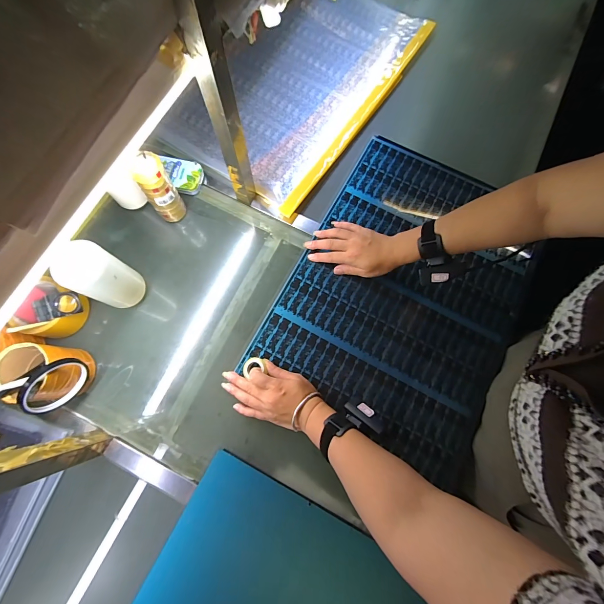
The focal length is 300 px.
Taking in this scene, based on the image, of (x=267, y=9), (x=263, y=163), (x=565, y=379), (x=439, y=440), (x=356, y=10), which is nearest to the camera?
(x=565, y=379)

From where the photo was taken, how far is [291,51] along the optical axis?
74.2 centimetres

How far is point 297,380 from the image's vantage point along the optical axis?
491 mm

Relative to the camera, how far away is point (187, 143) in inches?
25.10

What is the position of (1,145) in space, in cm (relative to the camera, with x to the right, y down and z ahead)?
(-26.3, -13.7, 26.5)

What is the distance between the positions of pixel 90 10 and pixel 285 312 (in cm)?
44.4

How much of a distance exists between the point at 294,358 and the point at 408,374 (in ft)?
0.661

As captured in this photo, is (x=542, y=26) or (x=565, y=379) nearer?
(x=565, y=379)

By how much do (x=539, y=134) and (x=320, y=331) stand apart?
782 millimetres

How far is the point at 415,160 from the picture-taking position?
2.152 feet

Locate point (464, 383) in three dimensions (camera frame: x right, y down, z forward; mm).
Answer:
(283, 142, 527)

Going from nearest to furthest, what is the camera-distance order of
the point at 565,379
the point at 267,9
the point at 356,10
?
the point at 565,379 < the point at 267,9 < the point at 356,10

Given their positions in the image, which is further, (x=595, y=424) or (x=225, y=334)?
(x=225, y=334)

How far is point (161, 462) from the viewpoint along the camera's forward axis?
49.0 cm

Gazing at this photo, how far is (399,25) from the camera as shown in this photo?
771 mm

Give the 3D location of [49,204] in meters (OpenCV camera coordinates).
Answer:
(-0.221, -0.086, 0.264)

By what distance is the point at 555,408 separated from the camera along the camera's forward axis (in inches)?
9.05

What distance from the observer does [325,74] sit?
2.340 feet

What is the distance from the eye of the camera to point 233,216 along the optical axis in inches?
24.30

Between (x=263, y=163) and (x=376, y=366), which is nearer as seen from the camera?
(x=376, y=366)

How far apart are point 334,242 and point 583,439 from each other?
0.431 metres

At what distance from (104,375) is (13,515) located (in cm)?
23.7

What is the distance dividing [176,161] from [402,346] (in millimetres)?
568
